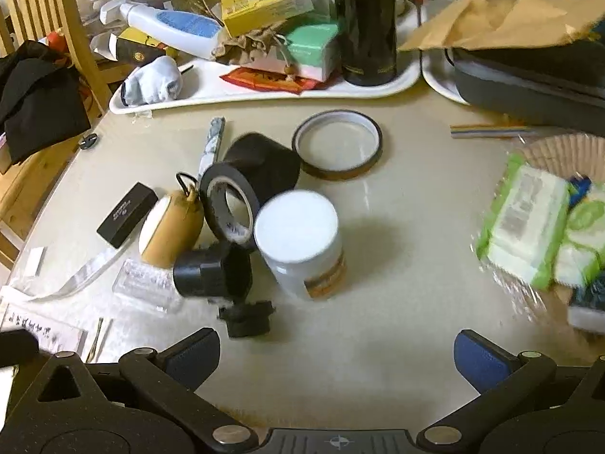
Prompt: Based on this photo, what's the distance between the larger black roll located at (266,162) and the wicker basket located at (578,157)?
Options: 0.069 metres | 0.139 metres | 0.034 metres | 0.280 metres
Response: 0.280 metres

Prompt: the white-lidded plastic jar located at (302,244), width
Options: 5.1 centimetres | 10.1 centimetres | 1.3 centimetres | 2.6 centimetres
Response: 5.1 centimetres

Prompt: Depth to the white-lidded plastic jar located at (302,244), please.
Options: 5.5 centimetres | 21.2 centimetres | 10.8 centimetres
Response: 21.2 centimetres

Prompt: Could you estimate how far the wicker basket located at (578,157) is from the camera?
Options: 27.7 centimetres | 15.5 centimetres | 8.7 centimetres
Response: 27.7 centimetres

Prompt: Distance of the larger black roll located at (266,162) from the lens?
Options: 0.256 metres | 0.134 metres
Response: 0.256 metres

